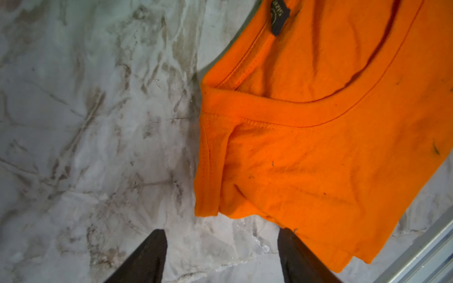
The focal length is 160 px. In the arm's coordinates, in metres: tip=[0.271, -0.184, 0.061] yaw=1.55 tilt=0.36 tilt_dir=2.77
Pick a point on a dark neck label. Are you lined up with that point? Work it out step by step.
Dark neck label: at (278, 17)
Going straight down, the gripper lands at: (219, 210)
Error right in the picture ≈ 0.045 m
Error up in the picture ≈ 0.133 m
Picture right, in the arm's axes = (cos(yaw), sin(yaw)) = (cos(1.55), sin(1.55)) = (0.021, 1.000)
Picture up, in the arm's axes = (-sin(yaw), cos(yaw)) = (-1.000, 0.021)
Move = error right × picture right + error up × picture up = 0.045 × (0.021, 1.000) + 0.133 × (-1.000, 0.021) = (-0.132, 0.048) m
Goal = tip + move = (0.271, -0.184) + (-0.132, 0.048) = (0.139, -0.136) m
Distance to move = √((-0.132)² + 0.048²) = 0.140 m
Lined up (within 0.02 m)? 0.140 ≥ 0.02, so no
